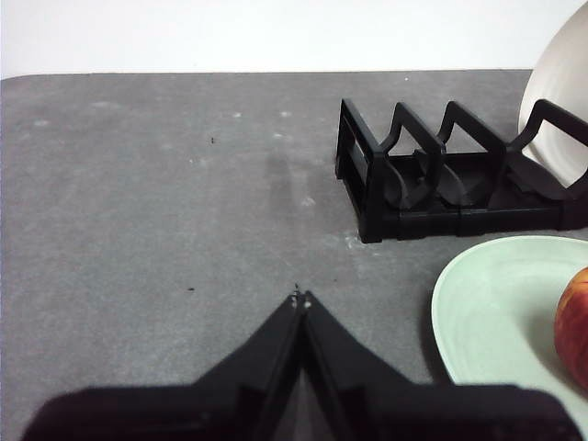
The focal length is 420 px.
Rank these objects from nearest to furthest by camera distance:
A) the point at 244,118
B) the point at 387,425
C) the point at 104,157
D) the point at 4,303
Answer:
the point at 387,425 < the point at 4,303 < the point at 104,157 < the point at 244,118

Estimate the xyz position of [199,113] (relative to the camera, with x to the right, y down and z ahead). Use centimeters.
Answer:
(-13.3, -14.2, 55.0)

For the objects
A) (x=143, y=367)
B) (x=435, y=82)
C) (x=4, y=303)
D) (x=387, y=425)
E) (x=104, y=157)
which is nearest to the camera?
(x=387, y=425)

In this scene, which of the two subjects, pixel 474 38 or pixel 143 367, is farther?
pixel 474 38

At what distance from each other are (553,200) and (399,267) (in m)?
0.159

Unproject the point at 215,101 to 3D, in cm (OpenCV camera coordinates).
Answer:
(-12.0, -16.9, 58.9)

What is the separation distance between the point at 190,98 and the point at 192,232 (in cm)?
32.4

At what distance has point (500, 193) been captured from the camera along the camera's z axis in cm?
39.0

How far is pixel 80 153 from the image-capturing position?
0.444m

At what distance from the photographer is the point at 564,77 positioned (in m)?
0.412

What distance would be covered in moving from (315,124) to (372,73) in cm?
25.4

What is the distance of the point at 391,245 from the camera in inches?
13.18

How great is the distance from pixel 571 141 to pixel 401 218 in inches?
7.84

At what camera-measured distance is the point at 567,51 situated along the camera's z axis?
41.0 cm

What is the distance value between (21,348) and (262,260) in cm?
15.8

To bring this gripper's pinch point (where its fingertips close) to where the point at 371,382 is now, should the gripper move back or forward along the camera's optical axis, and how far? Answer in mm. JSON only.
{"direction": "back", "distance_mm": 55}

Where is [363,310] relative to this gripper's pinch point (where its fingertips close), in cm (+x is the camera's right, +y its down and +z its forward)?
(4.1, 3.3, 14.4)

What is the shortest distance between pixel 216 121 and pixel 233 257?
0.890 feet

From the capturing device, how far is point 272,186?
1.328 feet

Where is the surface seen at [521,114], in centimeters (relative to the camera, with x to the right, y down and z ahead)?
(23.0, -11.2, 43.8)

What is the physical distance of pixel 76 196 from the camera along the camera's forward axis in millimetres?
378

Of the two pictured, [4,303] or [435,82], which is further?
[435,82]

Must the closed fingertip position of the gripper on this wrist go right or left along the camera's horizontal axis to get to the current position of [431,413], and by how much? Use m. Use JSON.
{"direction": "right", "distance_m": 0.016}

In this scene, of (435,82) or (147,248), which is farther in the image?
(435,82)

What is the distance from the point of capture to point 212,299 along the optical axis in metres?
0.280

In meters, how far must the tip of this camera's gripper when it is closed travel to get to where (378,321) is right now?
0.151

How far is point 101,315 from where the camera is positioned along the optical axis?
0.874ft
